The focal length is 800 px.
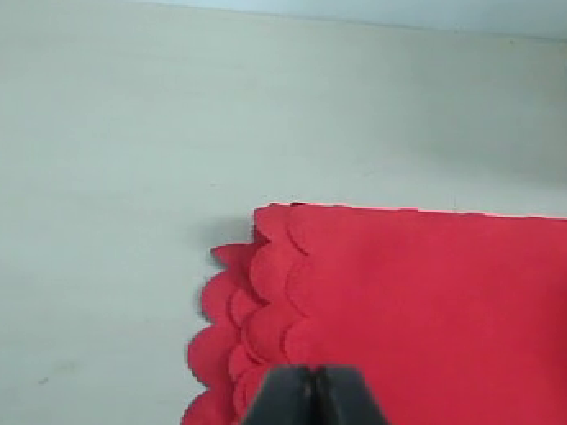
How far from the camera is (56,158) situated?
0.468 meters

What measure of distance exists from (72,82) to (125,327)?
0.237 meters

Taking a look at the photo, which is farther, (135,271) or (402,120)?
(402,120)

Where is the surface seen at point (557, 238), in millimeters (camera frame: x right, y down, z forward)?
(148, 14, 430)

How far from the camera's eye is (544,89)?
1.968 ft

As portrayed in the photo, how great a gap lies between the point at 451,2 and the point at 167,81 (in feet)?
0.837

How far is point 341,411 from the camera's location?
99 millimetres

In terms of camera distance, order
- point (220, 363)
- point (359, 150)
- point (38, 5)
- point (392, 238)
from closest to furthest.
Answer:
point (220, 363) < point (392, 238) < point (359, 150) < point (38, 5)

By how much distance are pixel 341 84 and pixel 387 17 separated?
0.406ft

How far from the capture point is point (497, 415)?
32.9 cm

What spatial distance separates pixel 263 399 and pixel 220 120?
0.426m

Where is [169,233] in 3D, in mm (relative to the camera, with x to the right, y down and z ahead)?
(-59, 11, 420)

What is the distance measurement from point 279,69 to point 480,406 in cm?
32.6

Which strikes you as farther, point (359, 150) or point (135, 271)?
point (359, 150)

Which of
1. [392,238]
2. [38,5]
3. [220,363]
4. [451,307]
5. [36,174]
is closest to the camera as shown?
[220,363]

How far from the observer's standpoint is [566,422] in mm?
329

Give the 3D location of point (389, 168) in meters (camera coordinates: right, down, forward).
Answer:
(0.065, -0.027, 0.491)

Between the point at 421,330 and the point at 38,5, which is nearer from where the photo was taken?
the point at 421,330

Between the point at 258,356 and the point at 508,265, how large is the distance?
14.6 centimetres

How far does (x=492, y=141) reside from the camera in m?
0.529

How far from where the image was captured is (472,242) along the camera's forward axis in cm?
42.1

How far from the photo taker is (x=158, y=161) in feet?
1.555

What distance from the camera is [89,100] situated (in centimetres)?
52.6
